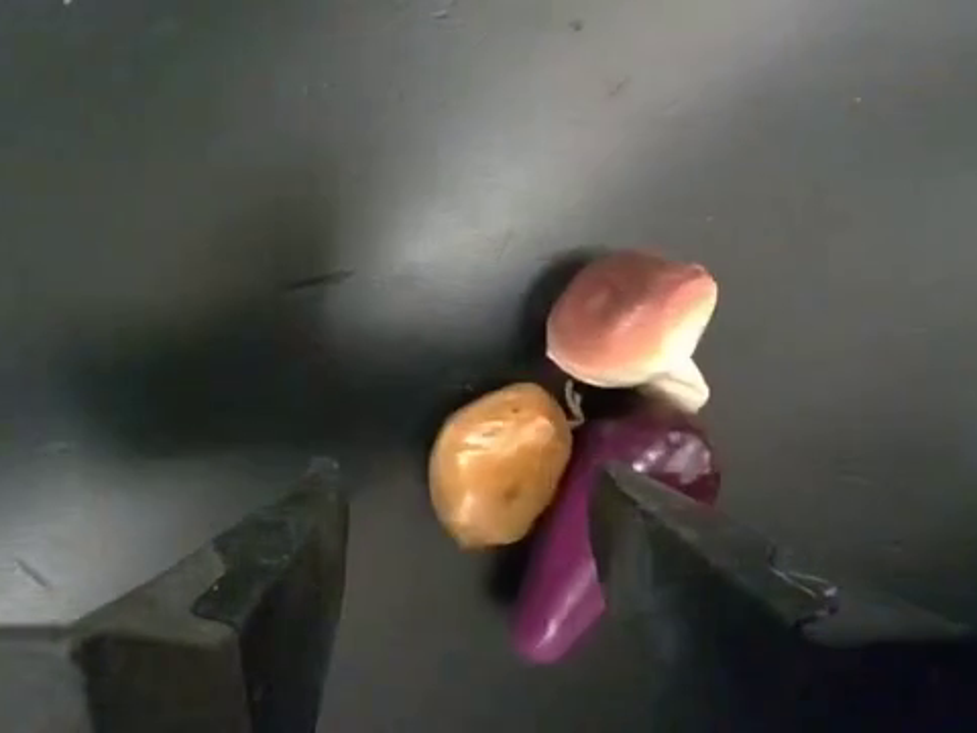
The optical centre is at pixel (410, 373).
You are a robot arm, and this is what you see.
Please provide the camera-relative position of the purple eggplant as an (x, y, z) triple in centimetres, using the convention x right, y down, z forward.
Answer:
(4.3, 1.2, 11.7)
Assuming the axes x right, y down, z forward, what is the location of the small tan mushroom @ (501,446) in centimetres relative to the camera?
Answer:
(1.6, 1.3, 11.7)
